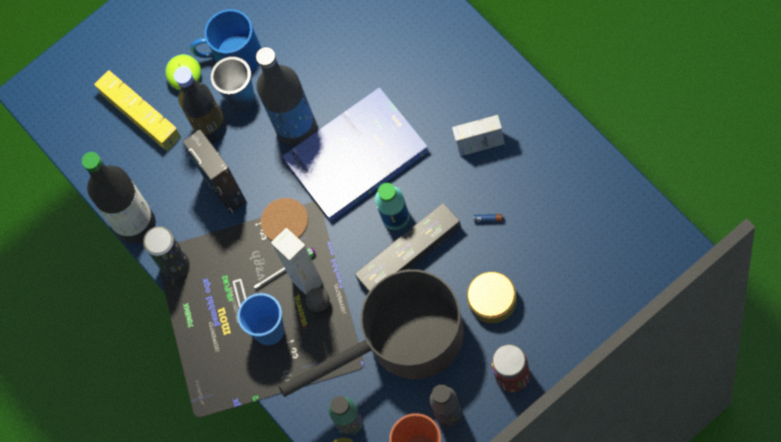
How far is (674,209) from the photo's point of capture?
3.382 meters

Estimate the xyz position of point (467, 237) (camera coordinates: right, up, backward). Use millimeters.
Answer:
(136, -28, -3412)

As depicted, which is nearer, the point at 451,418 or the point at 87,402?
the point at 451,418

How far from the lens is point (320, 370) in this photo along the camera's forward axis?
127.62 inches

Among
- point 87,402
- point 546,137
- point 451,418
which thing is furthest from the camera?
point 87,402

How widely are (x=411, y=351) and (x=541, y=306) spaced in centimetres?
23.8

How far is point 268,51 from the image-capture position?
3254 millimetres

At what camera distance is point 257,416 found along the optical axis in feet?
13.919

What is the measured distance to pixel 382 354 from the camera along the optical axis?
3.351 metres

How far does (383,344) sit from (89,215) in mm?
1323

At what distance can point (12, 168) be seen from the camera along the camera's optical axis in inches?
178.57

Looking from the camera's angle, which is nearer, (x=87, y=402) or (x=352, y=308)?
(x=352, y=308)

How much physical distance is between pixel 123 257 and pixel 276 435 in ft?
1.846

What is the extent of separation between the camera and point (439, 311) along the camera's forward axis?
336.5 cm

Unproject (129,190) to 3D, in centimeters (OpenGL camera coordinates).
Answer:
(-44.9, 5.3, -332.4)

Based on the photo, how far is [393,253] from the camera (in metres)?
3.382

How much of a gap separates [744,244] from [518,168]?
469mm
